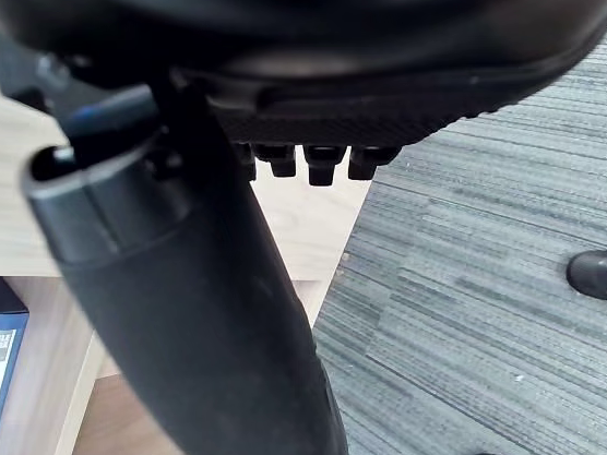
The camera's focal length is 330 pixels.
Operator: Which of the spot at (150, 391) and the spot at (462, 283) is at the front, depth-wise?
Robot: the spot at (150, 391)
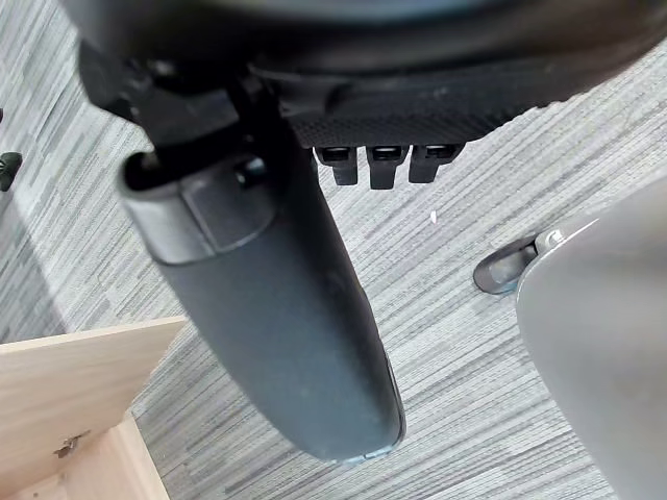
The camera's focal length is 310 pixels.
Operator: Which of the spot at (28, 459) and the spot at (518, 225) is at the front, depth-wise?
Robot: the spot at (518, 225)
